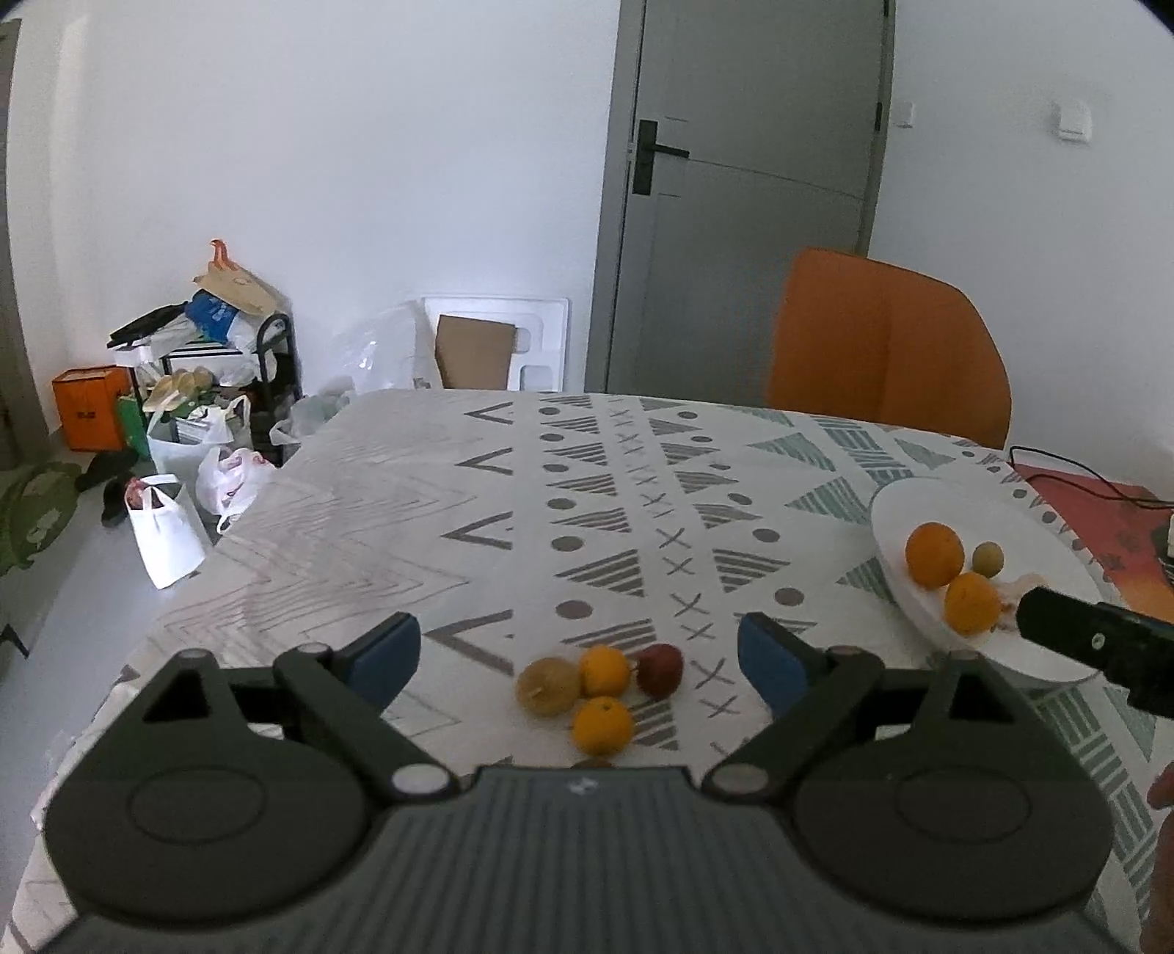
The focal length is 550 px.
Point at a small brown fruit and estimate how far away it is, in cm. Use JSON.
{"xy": [548, 687], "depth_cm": 21.7}
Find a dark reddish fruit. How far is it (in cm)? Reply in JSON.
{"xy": [658, 664], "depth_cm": 23.3}
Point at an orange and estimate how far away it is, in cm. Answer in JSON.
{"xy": [605, 726], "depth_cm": 20.3}
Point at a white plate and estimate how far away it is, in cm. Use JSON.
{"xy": [915, 501], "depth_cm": 34.4}
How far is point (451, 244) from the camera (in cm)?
150.3
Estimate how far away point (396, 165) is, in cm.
135.2
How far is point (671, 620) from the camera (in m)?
0.281
